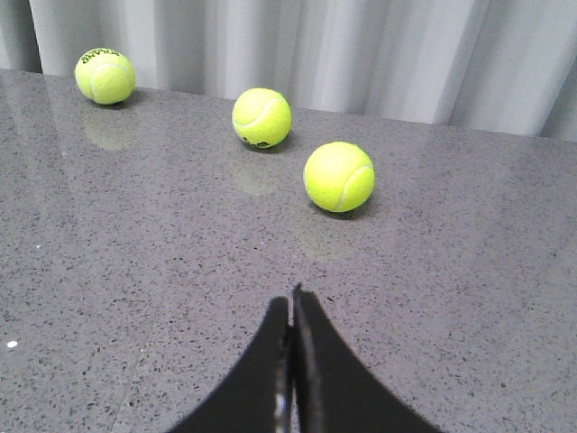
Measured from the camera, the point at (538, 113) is 62.9 cm away.
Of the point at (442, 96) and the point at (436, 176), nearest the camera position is the point at (436, 176).
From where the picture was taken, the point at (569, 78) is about 61.6 cm away.
